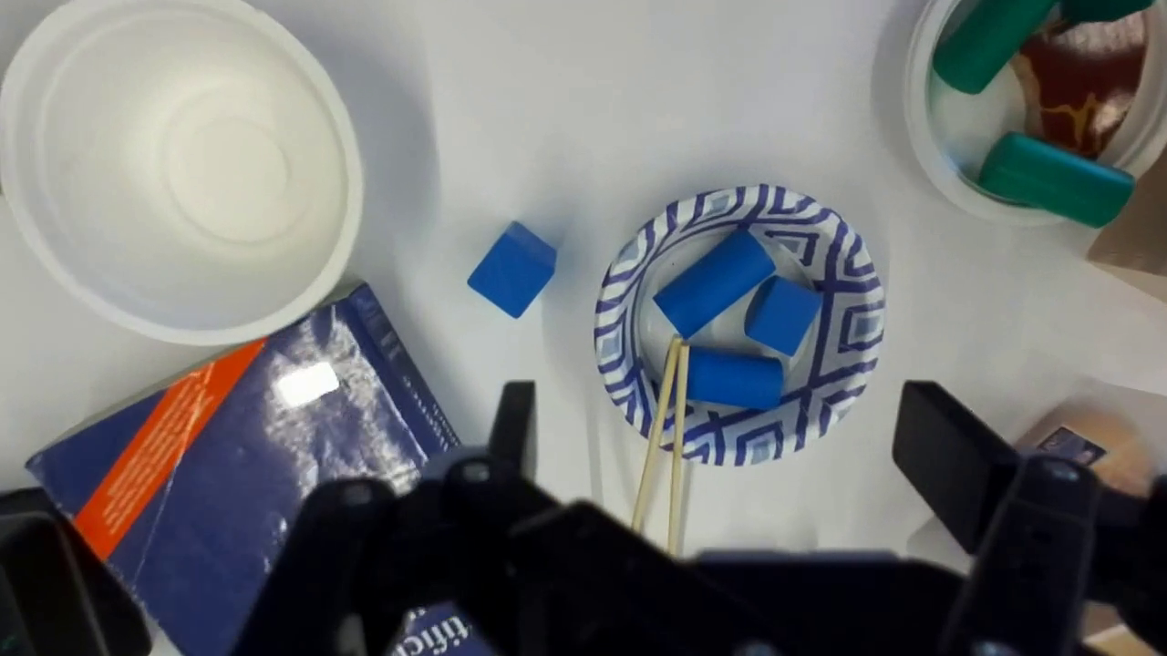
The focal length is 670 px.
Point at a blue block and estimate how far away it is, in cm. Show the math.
Position in the image: (516, 267)
Opposite edges: (489, 250), (541, 290)
Apparent size = sqrt((541 - 489)**2 + (290 - 250)**2) = 66 px
True size ~ 3.0 cm
Depth = focal length * true size / apparent size = 670 * 3.0 / 66 = 30.5 cm
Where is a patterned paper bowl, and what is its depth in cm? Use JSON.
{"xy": [735, 435], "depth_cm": 37.1}
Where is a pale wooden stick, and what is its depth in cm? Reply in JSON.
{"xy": [675, 344], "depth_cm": 32.9}
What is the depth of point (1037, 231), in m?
0.370
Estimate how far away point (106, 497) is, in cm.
33.8
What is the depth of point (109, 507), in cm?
33.9
